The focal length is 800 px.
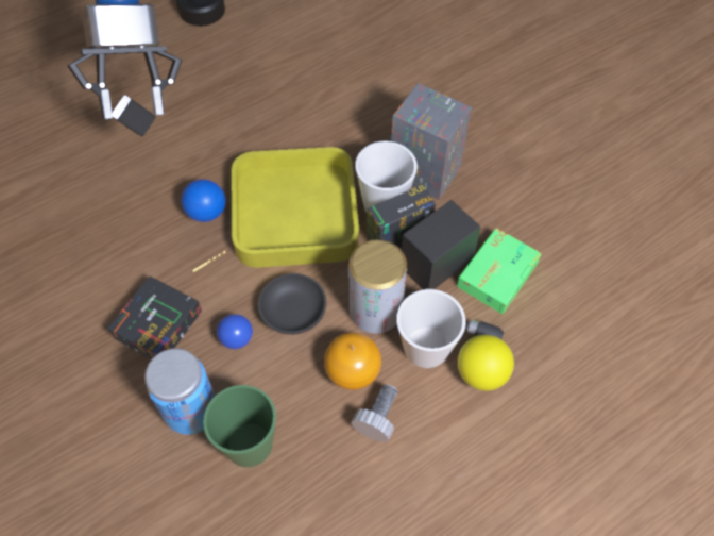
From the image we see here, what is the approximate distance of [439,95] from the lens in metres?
1.04

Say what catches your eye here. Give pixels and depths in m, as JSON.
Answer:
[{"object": "bowl", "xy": [292, 303], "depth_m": 1.026}, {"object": "jar", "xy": [180, 389], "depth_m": 0.852}, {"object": "box", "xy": [432, 136], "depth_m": 1.011}]

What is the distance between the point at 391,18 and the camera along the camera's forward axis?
1293 millimetres

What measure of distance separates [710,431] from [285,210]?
609 millimetres

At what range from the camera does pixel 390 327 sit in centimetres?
100.0

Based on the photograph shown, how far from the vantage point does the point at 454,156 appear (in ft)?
3.52

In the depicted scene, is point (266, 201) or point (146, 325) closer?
point (146, 325)

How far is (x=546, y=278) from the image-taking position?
3.445 feet

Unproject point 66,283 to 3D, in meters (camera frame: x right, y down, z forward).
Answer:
(-0.369, 0.020, 1.045)

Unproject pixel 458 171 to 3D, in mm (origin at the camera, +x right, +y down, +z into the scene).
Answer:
(144, -137, 1138)

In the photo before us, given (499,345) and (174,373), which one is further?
(499,345)

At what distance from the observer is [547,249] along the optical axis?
107.3cm

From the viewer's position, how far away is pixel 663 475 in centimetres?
91.6

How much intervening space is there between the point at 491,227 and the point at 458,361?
227 mm

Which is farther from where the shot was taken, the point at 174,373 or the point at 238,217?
the point at 238,217

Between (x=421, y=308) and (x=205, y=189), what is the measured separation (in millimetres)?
321

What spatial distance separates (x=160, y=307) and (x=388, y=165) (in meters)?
0.35

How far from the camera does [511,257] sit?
1033mm
